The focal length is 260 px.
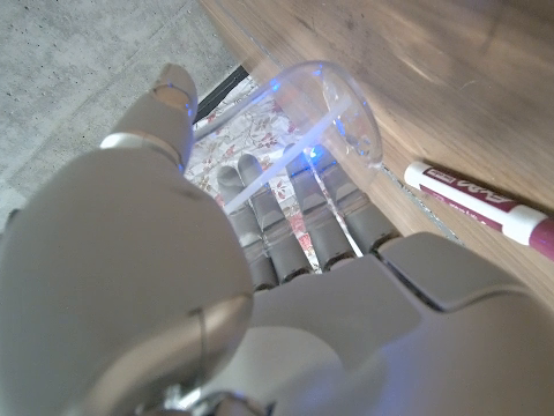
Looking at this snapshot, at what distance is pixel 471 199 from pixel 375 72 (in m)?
0.099

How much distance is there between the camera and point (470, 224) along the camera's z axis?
191 millimetres

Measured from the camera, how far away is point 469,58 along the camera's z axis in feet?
0.352

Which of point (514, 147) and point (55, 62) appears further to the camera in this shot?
point (55, 62)

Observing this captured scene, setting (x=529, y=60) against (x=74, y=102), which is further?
(x=74, y=102)

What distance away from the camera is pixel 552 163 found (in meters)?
0.102

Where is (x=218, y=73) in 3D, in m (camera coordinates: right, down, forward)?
(-0.187, -0.402, 0.866)

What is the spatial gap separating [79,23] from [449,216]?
0.823 m

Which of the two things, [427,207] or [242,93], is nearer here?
[427,207]

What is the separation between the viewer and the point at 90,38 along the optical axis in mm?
652

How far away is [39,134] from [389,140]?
0.904 metres

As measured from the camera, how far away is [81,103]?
0.736 m

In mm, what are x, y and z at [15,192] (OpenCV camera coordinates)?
(-765, -41, 814)

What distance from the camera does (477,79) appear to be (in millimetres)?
109

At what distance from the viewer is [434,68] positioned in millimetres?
127

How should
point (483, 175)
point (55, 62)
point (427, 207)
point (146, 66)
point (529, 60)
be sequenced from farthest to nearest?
point (146, 66), point (55, 62), point (427, 207), point (483, 175), point (529, 60)

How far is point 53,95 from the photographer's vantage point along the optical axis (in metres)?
0.695

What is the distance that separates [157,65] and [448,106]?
2.693 feet

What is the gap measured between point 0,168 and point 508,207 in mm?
1072

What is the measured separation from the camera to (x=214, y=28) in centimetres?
76.5

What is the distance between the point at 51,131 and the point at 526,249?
39.12 inches

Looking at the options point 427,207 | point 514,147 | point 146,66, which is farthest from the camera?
point 146,66

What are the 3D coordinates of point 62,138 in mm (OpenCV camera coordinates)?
(-600, -179, 773)
